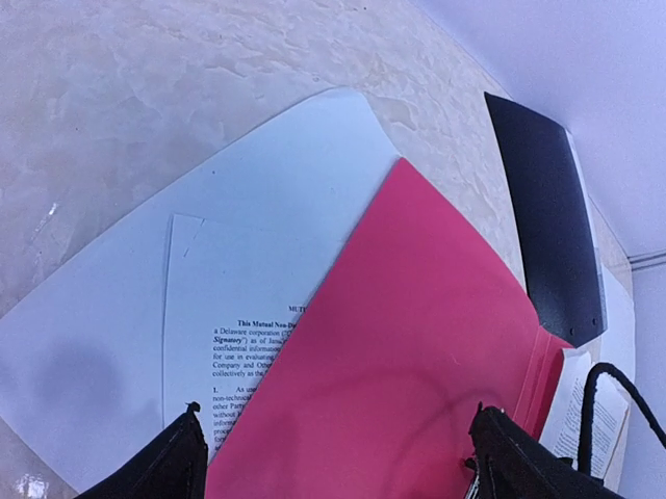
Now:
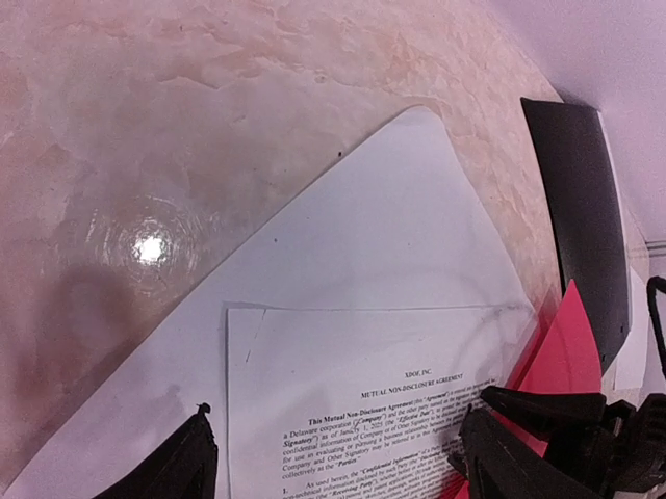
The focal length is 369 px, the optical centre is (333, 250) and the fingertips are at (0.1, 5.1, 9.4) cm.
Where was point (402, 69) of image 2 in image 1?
[377, 78]
